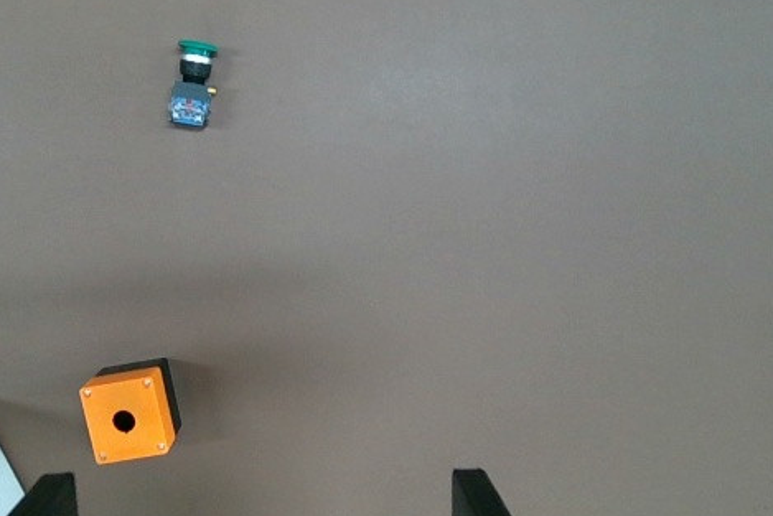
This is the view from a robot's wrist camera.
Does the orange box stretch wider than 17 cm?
no
